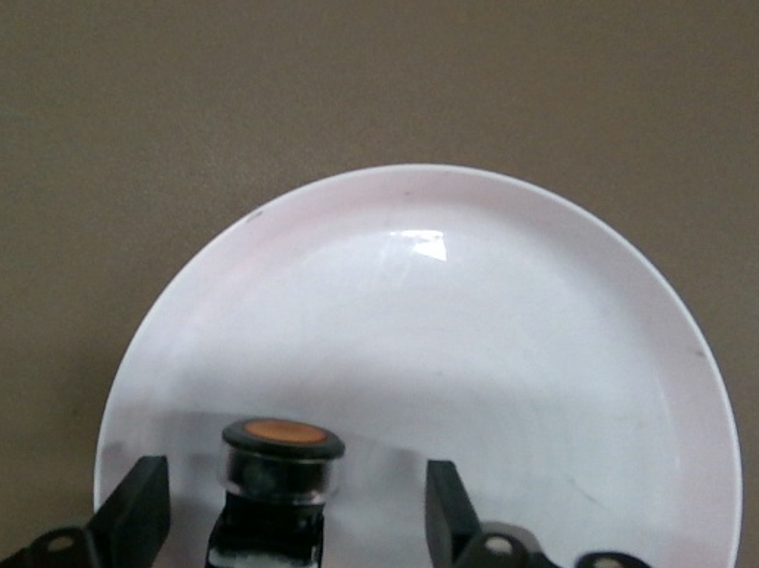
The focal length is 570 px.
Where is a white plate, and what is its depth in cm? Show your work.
Location: (425, 311)
Edge pixels: (110, 397), (725, 397)
Apparent size = 725 − 110 = 615 px
True size ≈ 17.8 cm
Distance = focal length × true size ÷ apparent size = 570 × 17.8 ÷ 615 = 16.5 cm
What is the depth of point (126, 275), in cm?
18.0
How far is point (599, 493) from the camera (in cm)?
17.9
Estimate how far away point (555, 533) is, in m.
0.179
